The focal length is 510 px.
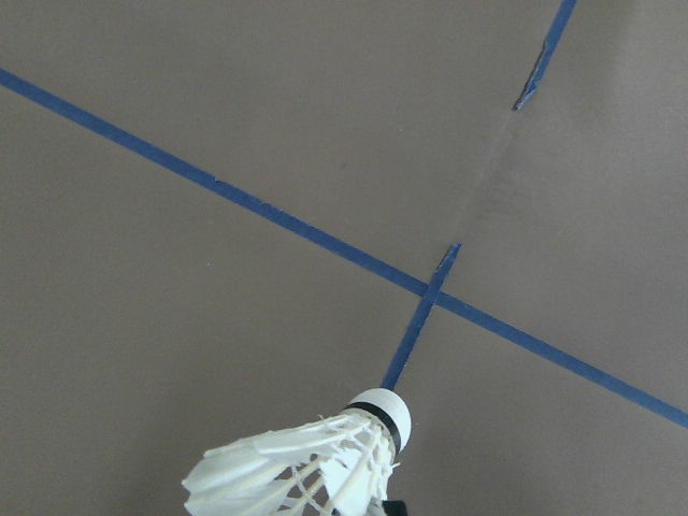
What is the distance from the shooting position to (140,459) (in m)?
0.335

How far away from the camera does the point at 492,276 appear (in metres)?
0.362

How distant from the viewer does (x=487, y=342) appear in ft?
1.179

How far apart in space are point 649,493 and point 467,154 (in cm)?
27.8

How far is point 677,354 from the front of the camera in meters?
0.369

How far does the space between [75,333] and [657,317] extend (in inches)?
16.24

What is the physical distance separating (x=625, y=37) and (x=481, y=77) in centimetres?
11.5

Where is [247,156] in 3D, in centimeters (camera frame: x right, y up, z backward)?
(-6.8, 7.9, -36.0)

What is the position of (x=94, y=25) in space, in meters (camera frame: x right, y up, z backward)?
(-0.176, 0.172, -0.357)

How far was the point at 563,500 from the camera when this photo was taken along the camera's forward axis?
0.357 meters

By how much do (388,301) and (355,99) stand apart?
0.483ft

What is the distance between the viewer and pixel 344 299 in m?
0.354

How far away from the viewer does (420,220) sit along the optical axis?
0.361m

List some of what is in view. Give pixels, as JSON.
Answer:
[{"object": "shuttlecock", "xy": [305, 467]}]

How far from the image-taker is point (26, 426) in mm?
338
